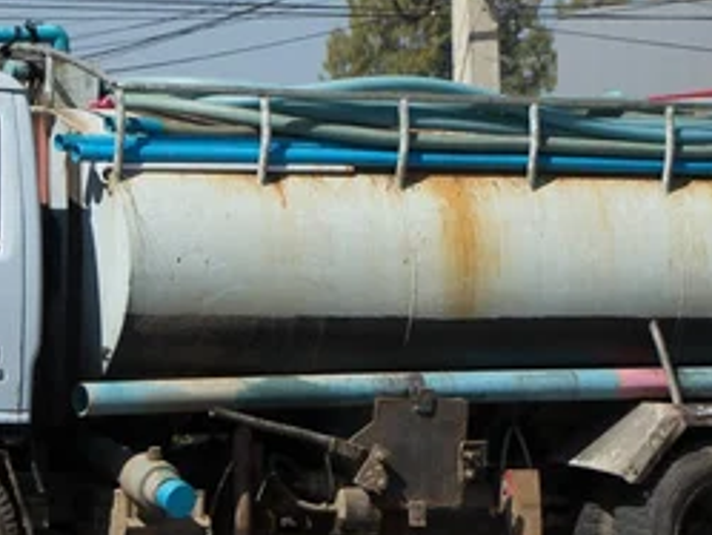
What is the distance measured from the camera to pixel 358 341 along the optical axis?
33.5ft

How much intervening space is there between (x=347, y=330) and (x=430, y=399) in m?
0.50

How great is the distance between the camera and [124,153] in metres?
9.56

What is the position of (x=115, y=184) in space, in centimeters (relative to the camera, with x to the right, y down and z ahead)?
(-95, -33, 954)

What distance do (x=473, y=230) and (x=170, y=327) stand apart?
5.05 ft

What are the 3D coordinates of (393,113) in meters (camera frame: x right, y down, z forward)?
(0.16, -0.67, 10.47)

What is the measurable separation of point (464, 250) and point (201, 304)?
1.33 m

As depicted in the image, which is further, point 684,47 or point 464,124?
point 684,47

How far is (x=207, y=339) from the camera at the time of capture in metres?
9.73

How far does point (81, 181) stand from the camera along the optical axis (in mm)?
9730

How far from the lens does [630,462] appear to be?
10869 mm

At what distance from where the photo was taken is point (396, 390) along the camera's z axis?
10289 mm

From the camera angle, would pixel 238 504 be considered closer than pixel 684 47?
Yes

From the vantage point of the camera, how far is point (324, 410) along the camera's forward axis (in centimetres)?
1030

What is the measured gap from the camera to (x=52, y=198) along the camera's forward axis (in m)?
9.74

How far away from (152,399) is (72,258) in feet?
2.16

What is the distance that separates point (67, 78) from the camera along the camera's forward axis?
401 inches

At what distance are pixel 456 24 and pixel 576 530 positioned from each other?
14.1m

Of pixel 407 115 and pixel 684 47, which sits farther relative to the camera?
pixel 684 47

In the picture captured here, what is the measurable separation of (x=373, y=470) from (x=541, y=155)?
167cm

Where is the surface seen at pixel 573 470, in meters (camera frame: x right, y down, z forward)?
(1.00, 0.93, 11.25)
